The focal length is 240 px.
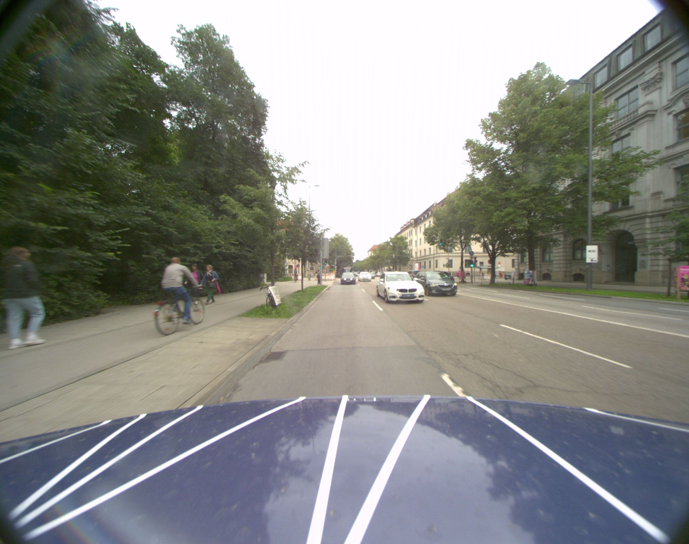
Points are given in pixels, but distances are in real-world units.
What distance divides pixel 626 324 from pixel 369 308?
8686mm

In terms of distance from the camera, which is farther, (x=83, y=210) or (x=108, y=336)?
(x=83, y=210)

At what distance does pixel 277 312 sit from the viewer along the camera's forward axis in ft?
28.2

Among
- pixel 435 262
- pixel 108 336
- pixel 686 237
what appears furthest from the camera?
pixel 435 262

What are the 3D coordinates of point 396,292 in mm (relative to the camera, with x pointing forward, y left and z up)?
(12011, -2519, -869)

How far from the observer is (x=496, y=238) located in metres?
26.1

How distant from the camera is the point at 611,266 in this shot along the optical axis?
77.8ft

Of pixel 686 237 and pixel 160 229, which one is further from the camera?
pixel 686 237

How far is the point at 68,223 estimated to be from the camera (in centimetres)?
639

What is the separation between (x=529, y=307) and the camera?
11.2 m

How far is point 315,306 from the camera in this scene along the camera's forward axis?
12149mm

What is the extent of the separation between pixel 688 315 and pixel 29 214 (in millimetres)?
21896

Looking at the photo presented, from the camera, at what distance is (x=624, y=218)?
2177 cm

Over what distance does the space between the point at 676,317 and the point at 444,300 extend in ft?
27.8

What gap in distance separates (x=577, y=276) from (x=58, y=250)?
3945 centimetres

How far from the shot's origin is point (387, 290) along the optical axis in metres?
12.3

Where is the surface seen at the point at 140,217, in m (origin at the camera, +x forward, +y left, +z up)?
(10.52, 8.92, 2.49)

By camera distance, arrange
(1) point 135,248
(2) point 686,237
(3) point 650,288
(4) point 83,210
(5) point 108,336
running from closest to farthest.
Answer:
(5) point 108,336
(4) point 83,210
(1) point 135,248
(2) point 686,237
(3) point 650,288

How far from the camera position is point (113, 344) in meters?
5.02

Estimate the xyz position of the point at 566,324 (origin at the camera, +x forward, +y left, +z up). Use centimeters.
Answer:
(735, -669, -151)

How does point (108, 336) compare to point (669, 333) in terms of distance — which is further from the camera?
point (669, 333)

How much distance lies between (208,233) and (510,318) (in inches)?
563

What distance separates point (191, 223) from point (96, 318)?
609 cm
